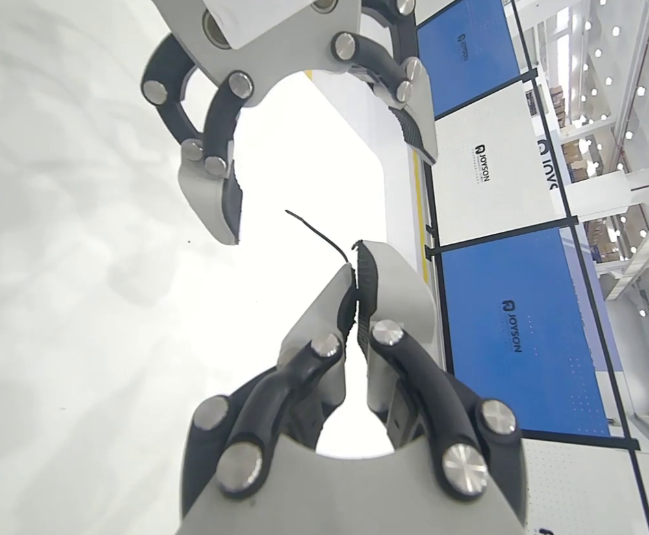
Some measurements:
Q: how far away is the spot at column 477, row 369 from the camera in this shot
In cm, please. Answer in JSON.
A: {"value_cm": 201.7}
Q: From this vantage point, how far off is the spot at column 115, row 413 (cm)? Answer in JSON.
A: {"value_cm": 22.0}
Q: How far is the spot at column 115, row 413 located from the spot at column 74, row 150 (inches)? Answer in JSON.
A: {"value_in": 7.4}
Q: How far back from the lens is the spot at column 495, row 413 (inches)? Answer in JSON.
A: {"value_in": 2.5}
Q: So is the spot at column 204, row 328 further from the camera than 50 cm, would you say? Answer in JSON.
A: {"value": false}
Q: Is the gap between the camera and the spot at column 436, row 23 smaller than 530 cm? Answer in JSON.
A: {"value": true}
